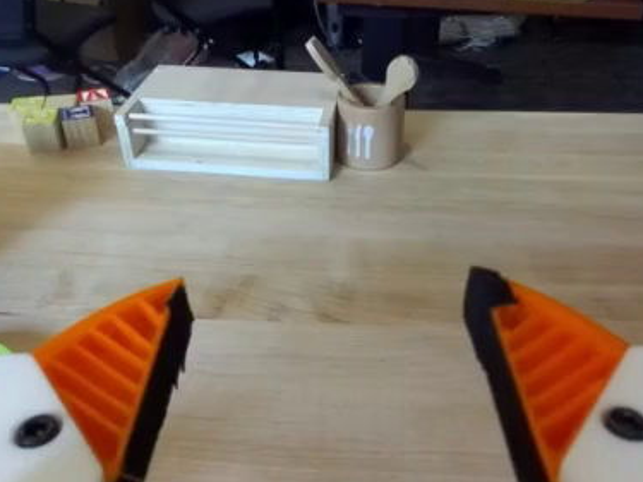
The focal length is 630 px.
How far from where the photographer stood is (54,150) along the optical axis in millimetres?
525

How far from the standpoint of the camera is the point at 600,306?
0.393 m

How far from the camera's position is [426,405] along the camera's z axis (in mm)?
338

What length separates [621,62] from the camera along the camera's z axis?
8.183ft

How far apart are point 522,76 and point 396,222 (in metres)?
2.152

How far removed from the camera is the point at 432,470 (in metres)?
0.310

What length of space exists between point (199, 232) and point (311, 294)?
0.324 feet

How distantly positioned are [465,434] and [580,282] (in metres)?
0.146

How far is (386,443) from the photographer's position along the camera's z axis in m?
0.321

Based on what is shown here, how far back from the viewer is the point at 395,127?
51.0cm

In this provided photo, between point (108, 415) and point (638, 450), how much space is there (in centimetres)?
10.0

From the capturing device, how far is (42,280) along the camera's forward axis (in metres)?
0.406

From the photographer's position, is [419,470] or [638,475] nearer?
[638,475]

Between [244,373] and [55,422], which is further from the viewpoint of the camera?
[244,373]

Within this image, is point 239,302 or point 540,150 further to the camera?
point 540,150

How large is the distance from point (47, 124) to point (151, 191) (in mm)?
119

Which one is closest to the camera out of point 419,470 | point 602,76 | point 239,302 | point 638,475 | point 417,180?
point 638,475

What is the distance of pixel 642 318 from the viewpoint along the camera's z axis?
1.266ft

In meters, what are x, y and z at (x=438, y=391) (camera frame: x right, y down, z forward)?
(0.064, 0.083, 0.345)

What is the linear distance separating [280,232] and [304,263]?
0.035 m

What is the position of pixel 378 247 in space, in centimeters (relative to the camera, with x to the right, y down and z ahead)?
(3.9, 0.5, 43.1)

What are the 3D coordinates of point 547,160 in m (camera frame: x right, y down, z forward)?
(0.183, -0.065, 0.511)

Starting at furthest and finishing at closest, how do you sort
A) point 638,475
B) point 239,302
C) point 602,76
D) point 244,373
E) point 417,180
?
point 602,76 > point 417,180 > point 239,302 > point 244,373 > point 638,475
